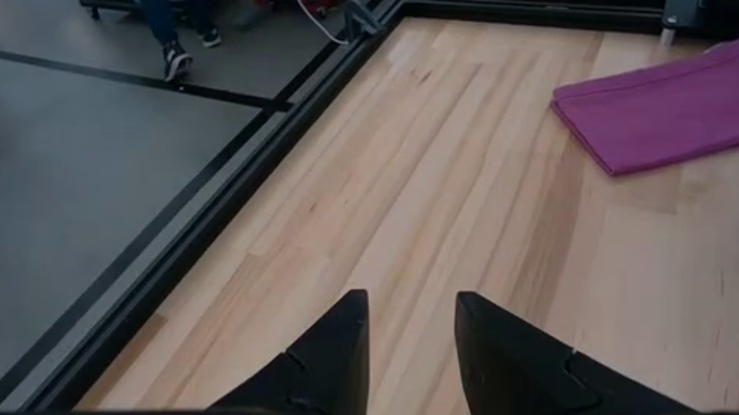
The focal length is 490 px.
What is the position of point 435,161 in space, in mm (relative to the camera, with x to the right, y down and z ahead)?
(60, -42, 448)

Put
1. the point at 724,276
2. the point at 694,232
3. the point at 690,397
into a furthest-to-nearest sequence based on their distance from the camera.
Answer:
the point at 694,232, the point at 724,276, the point at 690,397

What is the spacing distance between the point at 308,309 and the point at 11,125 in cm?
263.1

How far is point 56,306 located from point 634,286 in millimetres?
1670

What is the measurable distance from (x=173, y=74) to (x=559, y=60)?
2.300 m

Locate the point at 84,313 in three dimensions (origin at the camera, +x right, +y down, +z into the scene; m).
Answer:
(-0.872, 0.326, 1.459)

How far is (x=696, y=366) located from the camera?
0.930 feet

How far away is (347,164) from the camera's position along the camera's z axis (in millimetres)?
463

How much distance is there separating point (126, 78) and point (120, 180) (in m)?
0.848

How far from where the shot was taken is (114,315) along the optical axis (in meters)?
0.355

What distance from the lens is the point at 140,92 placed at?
7.815 feet

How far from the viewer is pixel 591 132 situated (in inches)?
16.92

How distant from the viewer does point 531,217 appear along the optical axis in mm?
383

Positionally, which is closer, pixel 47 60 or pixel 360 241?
pixel 360 241

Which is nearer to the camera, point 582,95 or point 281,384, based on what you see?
point 281,384

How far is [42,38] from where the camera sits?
9.839ft

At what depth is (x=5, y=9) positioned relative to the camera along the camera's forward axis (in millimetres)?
3430

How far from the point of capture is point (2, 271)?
1638 millimetres

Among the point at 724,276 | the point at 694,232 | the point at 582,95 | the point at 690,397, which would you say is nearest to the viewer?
the point at 690,397

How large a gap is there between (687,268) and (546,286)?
0.096 m

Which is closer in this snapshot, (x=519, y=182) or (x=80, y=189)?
(x=519, y=182)

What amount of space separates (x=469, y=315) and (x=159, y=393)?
0.302 meters

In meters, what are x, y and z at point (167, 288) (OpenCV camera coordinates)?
(-0.161, 0.064, 0.381)
